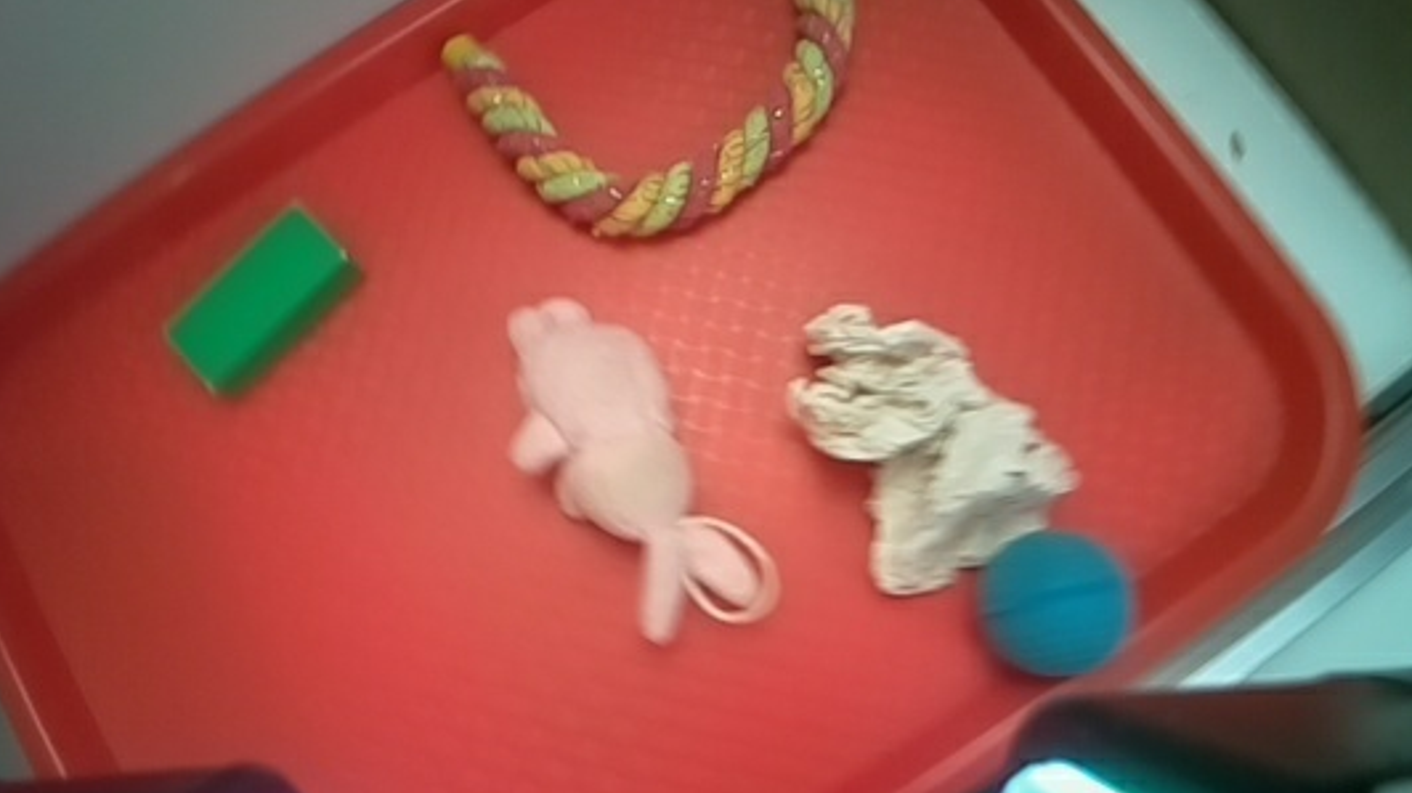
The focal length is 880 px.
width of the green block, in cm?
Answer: 3.2
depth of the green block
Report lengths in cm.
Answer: 27.2
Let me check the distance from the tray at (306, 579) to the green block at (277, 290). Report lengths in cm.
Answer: 9.2
